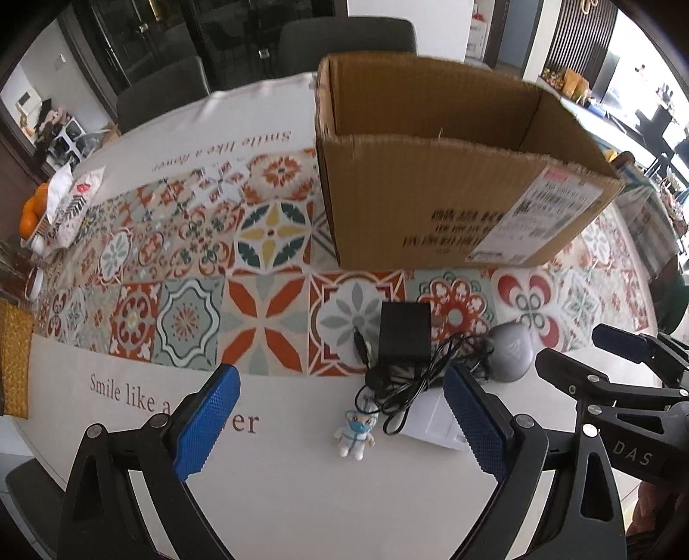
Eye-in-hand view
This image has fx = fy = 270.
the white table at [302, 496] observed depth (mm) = 183
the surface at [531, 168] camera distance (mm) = 111
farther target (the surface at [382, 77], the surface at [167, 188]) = surface at [167, 188]
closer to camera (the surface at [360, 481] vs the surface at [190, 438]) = surface at [190, 438]
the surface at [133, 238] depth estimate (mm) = 300
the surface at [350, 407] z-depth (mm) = 210
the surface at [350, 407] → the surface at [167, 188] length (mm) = 405
